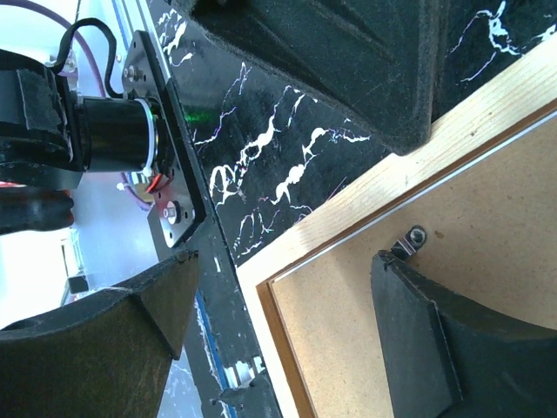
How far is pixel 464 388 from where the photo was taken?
6.5 centimetres

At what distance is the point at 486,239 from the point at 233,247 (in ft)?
0.583

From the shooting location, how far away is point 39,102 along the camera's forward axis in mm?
261

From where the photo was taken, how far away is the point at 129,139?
0.310 meters

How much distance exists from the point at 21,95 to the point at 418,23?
26.3cm

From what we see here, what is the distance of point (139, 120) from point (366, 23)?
10.26 inches

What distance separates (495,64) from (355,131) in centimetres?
6.3

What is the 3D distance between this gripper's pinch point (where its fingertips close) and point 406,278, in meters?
0.057

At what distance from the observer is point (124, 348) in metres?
0.088

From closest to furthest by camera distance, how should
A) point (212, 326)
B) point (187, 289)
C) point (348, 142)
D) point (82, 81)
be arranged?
point (187, 289), point (348, 142), point (212, 326), point (82, 81)

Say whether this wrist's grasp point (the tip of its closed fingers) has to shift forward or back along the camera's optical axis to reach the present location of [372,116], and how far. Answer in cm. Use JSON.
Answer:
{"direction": "back", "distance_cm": 3.7}

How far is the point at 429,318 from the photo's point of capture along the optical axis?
0.081 metres

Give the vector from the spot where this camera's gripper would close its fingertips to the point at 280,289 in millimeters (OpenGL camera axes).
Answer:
(0, -25, -57)

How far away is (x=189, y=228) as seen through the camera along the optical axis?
31.0cm

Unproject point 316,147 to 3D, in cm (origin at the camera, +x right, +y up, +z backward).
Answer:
(1.9, 3.1, -19.0)

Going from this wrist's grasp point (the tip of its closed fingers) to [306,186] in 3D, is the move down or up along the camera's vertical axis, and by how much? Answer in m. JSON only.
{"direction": "up", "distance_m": 0.031}

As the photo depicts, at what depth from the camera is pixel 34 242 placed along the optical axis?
2012 mm

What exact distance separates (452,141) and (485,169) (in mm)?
14

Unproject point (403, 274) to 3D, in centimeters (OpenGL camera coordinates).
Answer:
(3.7, -1.9, -10.8)

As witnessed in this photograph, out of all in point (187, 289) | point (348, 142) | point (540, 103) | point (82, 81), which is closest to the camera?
point (540, 103)

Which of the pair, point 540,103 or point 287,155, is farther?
point 287,155

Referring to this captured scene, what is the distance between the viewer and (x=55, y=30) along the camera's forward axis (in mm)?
558

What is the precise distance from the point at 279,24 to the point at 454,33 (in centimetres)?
6.8

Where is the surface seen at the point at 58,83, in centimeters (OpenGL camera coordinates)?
(-16.7, 9.6, -29.7)

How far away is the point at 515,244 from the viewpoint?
11.0cm

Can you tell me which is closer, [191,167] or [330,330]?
[330,330]
